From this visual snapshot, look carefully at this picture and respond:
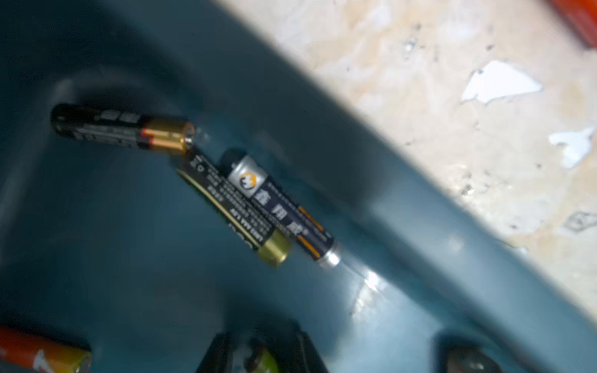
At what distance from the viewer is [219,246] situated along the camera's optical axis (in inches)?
3.45

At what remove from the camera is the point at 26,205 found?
8.3 centimetres

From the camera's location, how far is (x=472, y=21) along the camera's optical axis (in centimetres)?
8.2

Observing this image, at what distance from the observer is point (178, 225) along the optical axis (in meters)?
0.086

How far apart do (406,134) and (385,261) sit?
4.0cm

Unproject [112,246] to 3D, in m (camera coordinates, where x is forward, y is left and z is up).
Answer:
(0.086, 0.069, -0.021)

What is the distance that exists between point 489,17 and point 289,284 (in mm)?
96

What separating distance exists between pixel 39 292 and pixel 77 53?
0.283 feet

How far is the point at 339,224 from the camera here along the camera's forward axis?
0.088 meters

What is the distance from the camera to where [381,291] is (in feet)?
0.303

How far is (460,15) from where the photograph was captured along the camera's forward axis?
82 millimetres

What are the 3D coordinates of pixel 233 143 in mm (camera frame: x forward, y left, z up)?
(83, 22, 13)

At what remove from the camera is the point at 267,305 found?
0.091 metres

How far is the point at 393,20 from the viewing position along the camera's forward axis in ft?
0.267

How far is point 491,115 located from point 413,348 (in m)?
0.077

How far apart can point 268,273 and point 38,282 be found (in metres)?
0.091

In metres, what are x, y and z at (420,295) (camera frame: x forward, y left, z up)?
(0.093, -0.041, -0.035)
